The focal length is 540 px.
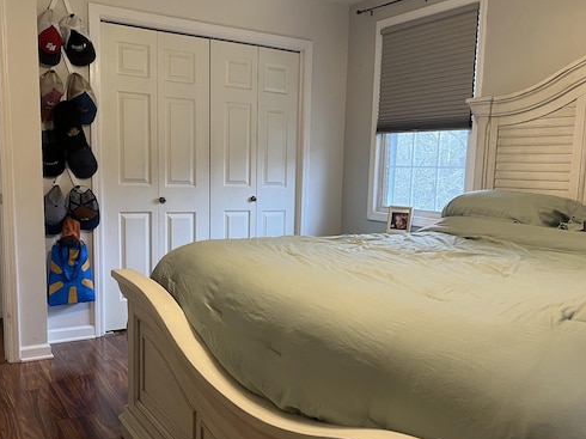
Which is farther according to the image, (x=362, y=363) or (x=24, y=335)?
(x=24, y=335)

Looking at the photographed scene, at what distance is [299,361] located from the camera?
49.0 inches

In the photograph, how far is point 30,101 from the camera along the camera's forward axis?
3.10m

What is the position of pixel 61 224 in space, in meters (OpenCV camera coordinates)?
(-1.44, 0.03, 3.38)

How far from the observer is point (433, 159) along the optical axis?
3891 millimetres

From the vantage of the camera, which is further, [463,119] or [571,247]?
[463,119]

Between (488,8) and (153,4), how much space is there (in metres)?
2.17

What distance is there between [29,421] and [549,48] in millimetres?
3272

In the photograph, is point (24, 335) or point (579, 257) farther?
point (24, 335)

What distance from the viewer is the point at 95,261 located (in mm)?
3581

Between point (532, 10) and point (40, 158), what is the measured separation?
2.95 metres

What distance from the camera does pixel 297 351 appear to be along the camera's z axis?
126cm

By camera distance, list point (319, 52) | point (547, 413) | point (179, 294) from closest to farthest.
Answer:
point (547, 413), point (179, 294), point (319, 52)

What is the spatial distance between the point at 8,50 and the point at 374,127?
2523mm

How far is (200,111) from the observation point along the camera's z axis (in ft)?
13.0

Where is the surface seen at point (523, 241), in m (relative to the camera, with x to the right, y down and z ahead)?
(1.00, 0.09, 2.32)

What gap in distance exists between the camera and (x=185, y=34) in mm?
3866

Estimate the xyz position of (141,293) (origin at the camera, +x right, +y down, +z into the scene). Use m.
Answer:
(-0.56, 0.28, 2.00)

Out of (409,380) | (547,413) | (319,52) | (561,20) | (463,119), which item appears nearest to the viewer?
(547,413)

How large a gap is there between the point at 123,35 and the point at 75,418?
2446mm

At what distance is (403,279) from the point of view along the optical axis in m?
1.52

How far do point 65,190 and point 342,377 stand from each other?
2840 mm

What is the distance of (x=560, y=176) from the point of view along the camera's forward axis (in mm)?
2876
